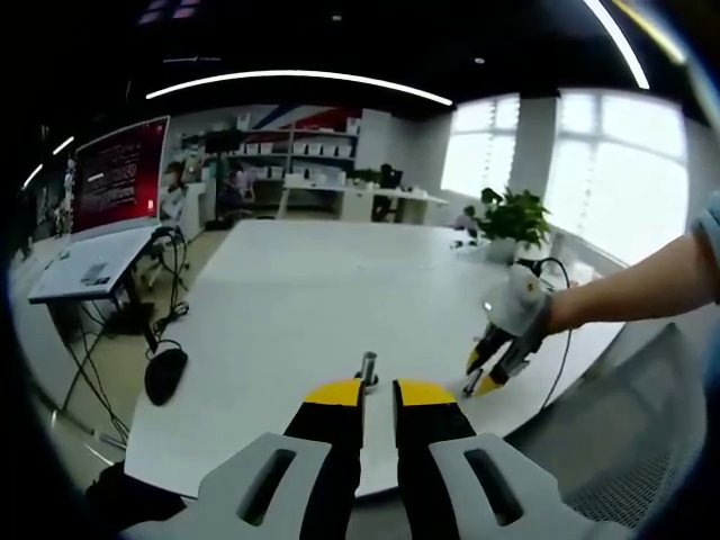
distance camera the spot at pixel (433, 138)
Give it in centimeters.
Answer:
It's about 469.5 cm away.
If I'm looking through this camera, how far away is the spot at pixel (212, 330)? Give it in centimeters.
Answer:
37.9 cm or so.
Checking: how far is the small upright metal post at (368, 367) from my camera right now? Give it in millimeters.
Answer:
313 mm or so.
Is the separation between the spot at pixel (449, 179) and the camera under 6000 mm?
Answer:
yep
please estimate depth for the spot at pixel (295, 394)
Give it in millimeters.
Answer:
303 mm, roughly.
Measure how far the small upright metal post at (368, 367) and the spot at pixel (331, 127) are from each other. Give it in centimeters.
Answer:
The distance is about 589.4 cm.
